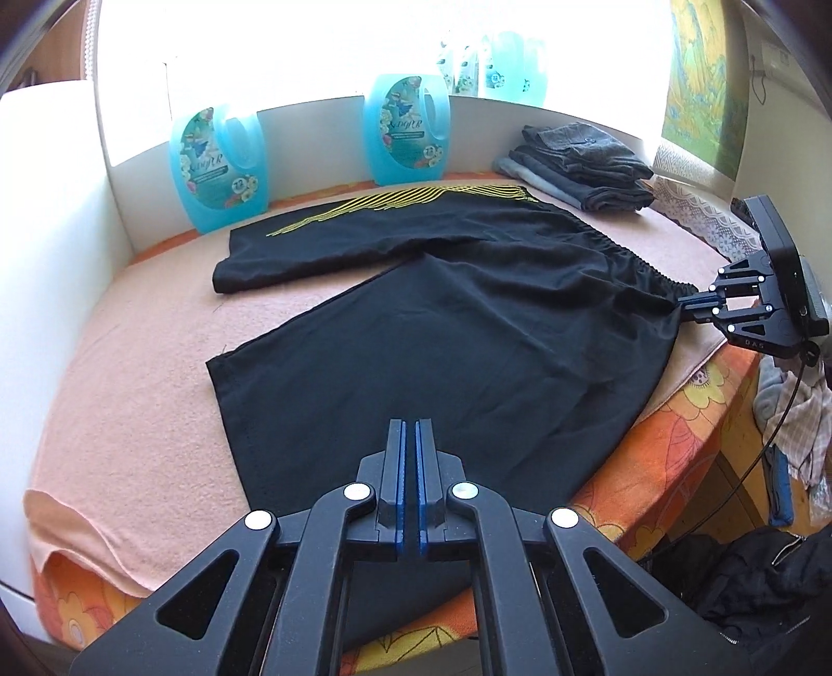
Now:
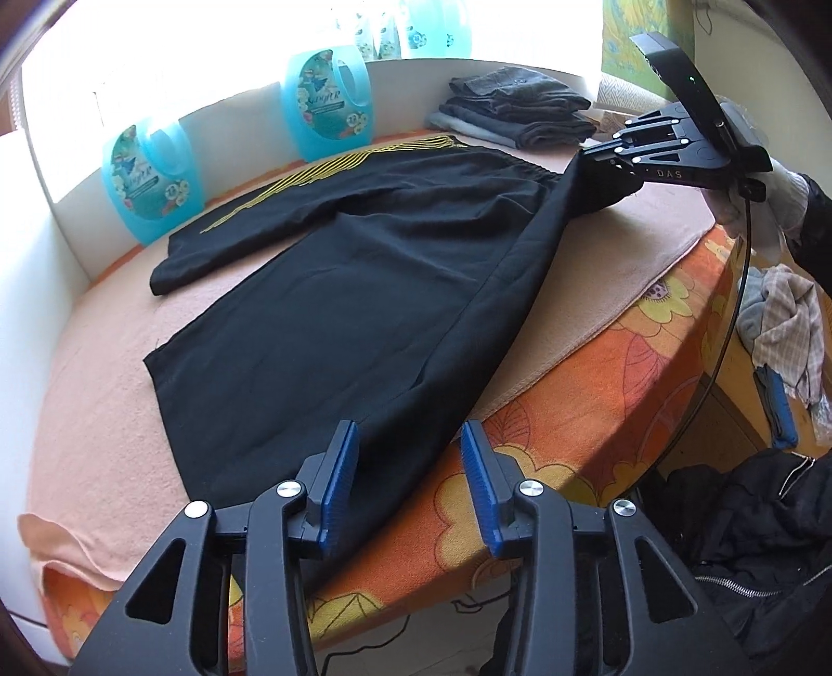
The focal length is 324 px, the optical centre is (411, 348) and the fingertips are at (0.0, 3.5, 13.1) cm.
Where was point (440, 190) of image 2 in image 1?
[520, 248]
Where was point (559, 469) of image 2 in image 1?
[613, 529]
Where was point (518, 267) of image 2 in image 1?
[592, 346]
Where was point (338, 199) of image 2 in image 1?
[426, 240]
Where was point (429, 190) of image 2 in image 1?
[510, 246]
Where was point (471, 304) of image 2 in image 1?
[550, 376]
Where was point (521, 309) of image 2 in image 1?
[592, 387]
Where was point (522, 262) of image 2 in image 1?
[596, 342]
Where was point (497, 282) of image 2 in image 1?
[574, 358]
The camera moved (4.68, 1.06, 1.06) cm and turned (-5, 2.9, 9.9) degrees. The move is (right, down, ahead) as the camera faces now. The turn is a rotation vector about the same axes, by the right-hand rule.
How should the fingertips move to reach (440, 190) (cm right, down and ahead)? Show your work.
Same point in image 1: (520, 248)
Lens distortion: too large to triangulate
Estimated depth ≈ 29.3 cm
Right of the camera ≈ 2.9 cm
Down from the camera ≈ -15.7 cm
Offset = (right, down, depth) - fingertips = (2.9, -15.7, 29.3) - (0.0, 3.5, 13.1) = (2.9, -19.2, 16.2) cm
Between the fingers? no
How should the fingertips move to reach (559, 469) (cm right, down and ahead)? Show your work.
Same point in image 1: (613, 529)
Lens distortion: too large to triangulate
Estimated depth ≈ 12.8 cm
Right of the camera ≈ 6.7 cm
Down from the camera ≈ 5.5 cm
Offset = (right, down, depth) - fingertips = (6.7, 5.5, 12.8) - (0.0, 3.5, 13.1) = (6.7, 2.0, -0.3) cm
Between the fingers? no
